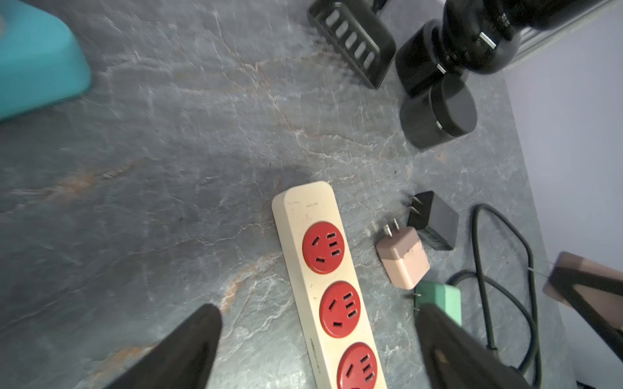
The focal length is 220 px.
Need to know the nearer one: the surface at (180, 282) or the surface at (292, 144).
surface at (180, 282)
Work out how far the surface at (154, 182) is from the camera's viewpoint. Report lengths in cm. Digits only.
14.7
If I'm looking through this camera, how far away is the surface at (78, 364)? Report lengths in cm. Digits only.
11.6
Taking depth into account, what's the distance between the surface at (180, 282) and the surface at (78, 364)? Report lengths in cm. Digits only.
5.6
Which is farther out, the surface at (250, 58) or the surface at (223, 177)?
surface at (250, 58)
